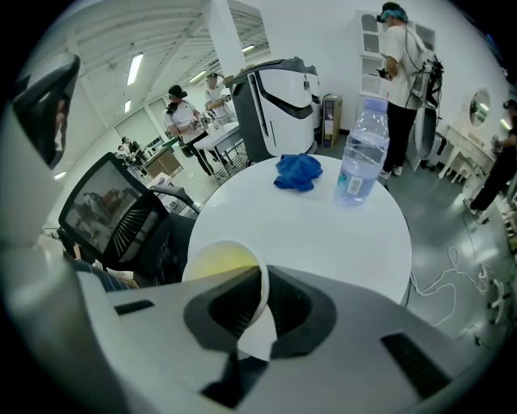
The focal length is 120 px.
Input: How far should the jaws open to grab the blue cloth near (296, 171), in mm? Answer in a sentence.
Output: Edge to edge, the blue cloth near (296, 171) spans 113 mm.
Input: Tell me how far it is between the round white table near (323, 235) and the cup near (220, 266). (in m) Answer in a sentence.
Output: As the crow flies, the round white table near (323, 235) to the cup near (220, 266) is 0.172 m.
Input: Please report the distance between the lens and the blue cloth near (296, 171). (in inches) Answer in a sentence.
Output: Looking through the camera, the blue cloth near (296, 171) is about 10.3 in away.
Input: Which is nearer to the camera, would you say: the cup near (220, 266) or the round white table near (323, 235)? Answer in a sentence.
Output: The cup near (220, 266) and the round white table near (323, 235) differ in depth, and the closer of them is the cup.
